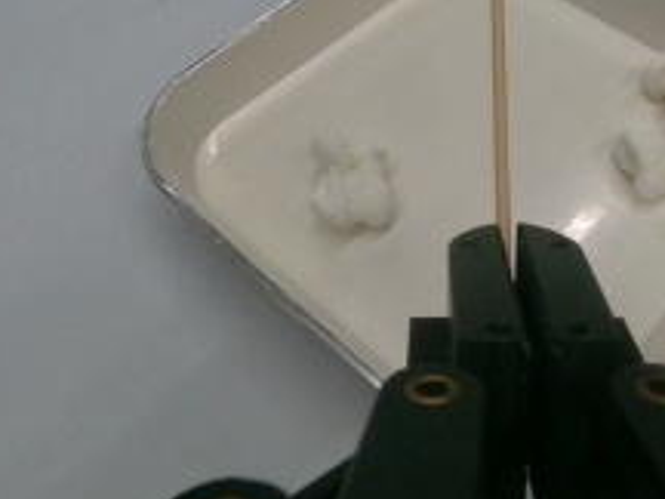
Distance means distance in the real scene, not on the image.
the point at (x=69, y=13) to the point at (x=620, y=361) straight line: 223 millimeters
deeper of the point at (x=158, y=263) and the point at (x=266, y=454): The point at (x=158, y=263)
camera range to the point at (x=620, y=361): 72 millimeters
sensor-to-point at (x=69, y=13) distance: 237 millimeters
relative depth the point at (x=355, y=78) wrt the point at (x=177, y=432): 49 millimeters
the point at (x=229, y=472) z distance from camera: 151 millimeters
